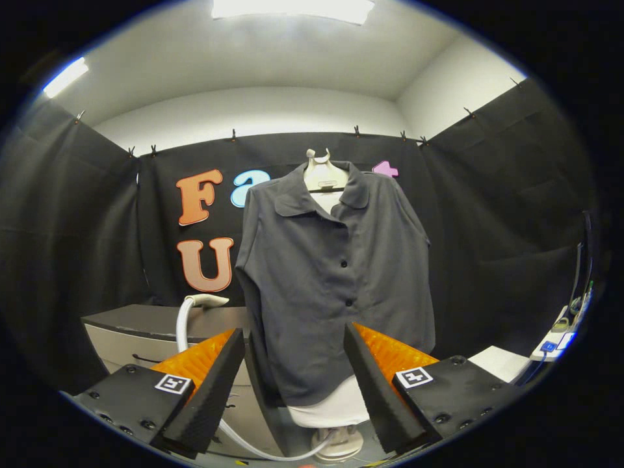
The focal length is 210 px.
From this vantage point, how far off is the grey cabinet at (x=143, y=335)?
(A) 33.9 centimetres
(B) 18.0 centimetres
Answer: A
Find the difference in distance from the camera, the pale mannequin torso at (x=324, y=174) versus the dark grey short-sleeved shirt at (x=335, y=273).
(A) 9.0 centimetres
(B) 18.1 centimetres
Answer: A
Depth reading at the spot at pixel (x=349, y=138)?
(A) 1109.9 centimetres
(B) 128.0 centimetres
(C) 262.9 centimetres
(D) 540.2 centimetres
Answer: B
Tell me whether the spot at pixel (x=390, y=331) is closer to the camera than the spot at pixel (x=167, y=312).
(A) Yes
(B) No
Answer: A
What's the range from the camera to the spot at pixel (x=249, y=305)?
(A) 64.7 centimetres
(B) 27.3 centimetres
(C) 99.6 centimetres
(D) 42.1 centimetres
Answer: D
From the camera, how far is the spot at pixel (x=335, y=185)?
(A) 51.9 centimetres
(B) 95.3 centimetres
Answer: A
